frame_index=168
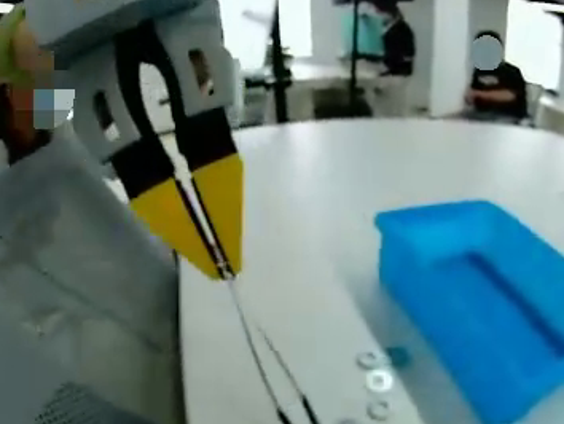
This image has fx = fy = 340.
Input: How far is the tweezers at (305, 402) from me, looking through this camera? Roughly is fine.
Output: Estimated at 17 cm.
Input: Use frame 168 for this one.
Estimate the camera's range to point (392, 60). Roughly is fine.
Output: Its depth is about 206 cm.
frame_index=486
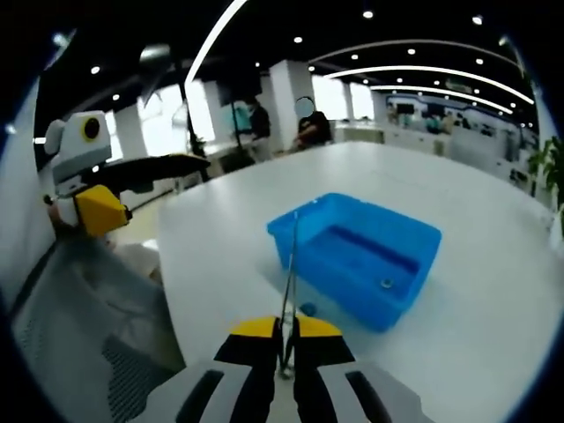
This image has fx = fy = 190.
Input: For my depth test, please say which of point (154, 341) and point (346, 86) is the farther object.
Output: Point (346, 86) is further.
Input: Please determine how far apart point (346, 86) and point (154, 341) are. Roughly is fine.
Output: roughly 645 cm
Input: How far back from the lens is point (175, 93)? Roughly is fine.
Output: Close to 271 cm.
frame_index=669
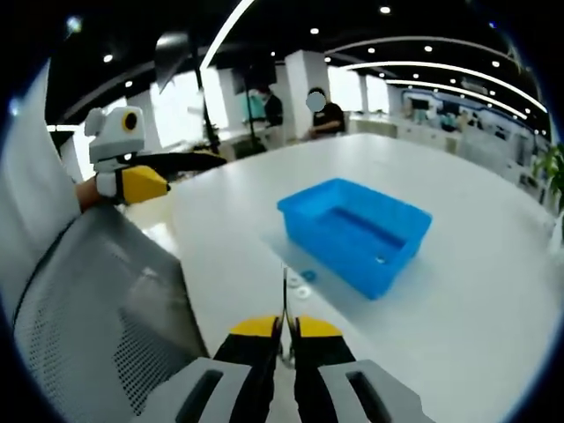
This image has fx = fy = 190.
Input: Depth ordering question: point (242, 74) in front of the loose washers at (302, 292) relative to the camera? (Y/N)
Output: N.
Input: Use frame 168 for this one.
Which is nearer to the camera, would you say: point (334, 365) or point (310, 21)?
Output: I'd say point (334, 365).
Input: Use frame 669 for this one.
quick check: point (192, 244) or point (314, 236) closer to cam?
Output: Point (314, 236), I think.
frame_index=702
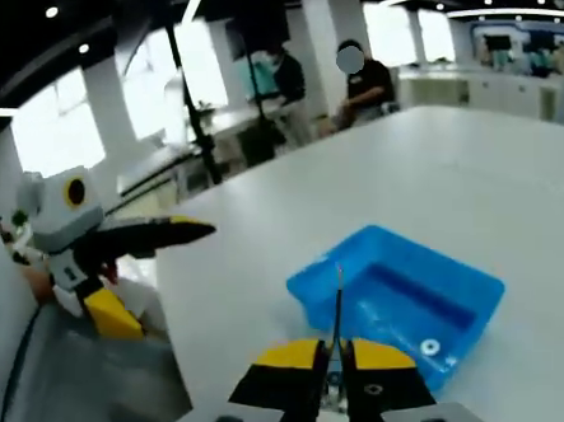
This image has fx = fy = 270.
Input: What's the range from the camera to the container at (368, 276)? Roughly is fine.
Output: The camera is 29 cm from the container at (368, 276).
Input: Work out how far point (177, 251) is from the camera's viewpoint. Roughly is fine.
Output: I'd say 49 cm.
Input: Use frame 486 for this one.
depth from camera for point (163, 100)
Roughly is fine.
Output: Around 263 cm.
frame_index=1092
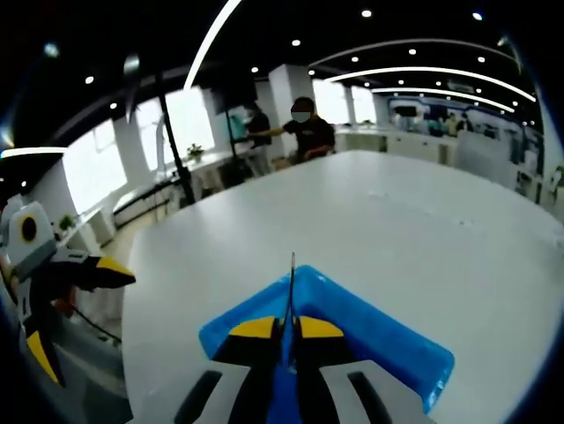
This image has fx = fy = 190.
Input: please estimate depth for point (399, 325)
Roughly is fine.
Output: About 10 cm from the camera.
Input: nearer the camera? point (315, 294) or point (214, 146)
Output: Closer: point (315, 294)
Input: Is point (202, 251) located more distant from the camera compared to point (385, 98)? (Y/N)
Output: N.
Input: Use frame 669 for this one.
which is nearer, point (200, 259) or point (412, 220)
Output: Closer: point (412, 220)
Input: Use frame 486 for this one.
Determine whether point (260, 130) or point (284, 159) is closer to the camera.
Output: Looks like point (284, 159).
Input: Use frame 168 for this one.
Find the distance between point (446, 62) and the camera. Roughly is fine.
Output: Roughly 335 cm from the viewpoint.
